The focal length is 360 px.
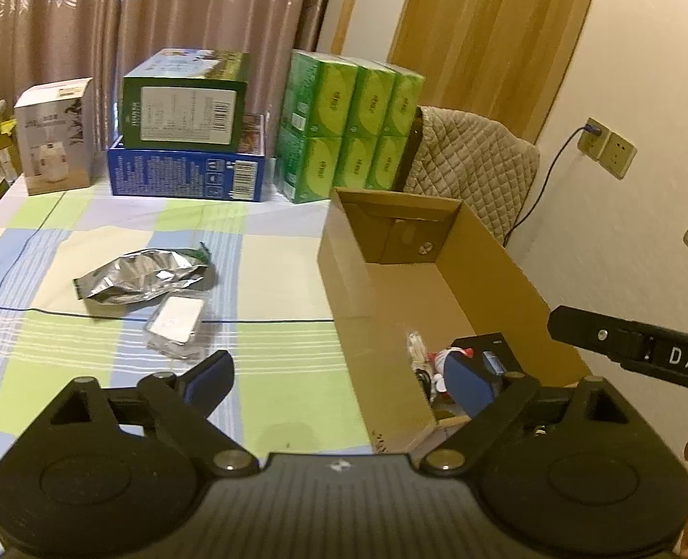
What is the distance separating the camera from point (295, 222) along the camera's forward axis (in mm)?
608

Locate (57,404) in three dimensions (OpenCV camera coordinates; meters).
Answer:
(-0.072, 0.032, 0.067)

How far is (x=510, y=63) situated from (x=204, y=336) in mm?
870

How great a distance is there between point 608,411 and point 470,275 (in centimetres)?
46.8

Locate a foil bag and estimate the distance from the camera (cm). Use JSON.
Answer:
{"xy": [139, 276], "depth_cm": 40.1}

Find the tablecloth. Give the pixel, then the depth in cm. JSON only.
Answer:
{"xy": [277, 343], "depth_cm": 42.3}

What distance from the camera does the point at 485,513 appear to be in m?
0.046

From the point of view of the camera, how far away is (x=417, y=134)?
29.04 inches

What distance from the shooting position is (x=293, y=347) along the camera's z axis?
0.426 m

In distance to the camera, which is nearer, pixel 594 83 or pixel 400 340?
pixel 400 340

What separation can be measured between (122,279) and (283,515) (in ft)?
1.391

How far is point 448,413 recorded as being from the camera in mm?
367

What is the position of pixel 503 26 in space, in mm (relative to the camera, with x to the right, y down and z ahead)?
(370, -579, 628)

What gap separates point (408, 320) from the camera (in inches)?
19.66

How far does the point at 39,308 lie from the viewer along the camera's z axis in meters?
0.345

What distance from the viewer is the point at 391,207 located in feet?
1.649

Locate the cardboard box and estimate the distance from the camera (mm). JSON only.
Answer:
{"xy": [471, 270], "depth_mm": 518}

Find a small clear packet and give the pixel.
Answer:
(176, 322)

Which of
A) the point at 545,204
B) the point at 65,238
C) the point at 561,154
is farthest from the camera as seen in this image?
the point at 545,204

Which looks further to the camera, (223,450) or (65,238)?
(65,238)

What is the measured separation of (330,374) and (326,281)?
0.139 metres
